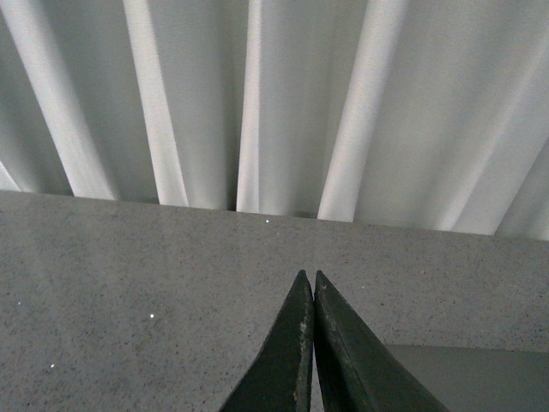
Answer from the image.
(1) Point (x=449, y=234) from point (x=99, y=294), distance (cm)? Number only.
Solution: 51
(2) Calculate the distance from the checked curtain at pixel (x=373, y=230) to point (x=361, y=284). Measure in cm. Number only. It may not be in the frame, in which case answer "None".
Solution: None
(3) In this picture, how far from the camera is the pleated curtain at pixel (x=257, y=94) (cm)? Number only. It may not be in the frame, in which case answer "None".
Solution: 41
